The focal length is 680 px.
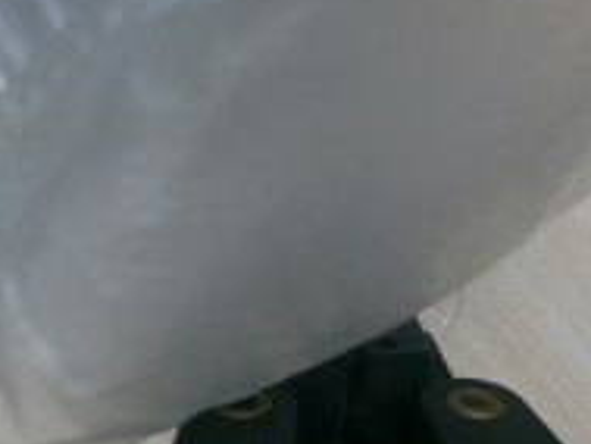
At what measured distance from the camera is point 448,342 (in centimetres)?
17.7

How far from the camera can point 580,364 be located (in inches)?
6.93

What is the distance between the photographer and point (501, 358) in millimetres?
176

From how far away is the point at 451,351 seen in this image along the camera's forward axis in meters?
0.177

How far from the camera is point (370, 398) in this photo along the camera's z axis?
8.0cm

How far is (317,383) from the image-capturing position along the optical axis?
8.2 cm
